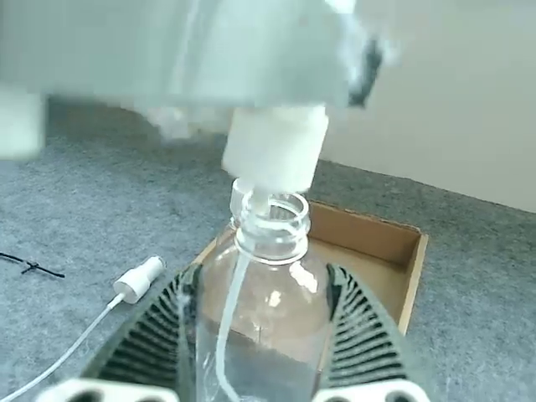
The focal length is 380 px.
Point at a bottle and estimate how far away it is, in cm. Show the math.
Position in the image: (263, 324)
Edges: (198, 296), (327, 296)
Apparent size = 327 - 198 = 129 px
Real size ~ 3.7 cm
Depth = focal length * real size / apparent size = 380 * 3.7 / 129 = 10.9 cm
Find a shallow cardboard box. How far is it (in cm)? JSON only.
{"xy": [377, 249], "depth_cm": 34.1}
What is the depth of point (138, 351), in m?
0.084
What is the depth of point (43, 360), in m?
0.257
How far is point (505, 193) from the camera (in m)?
0.421
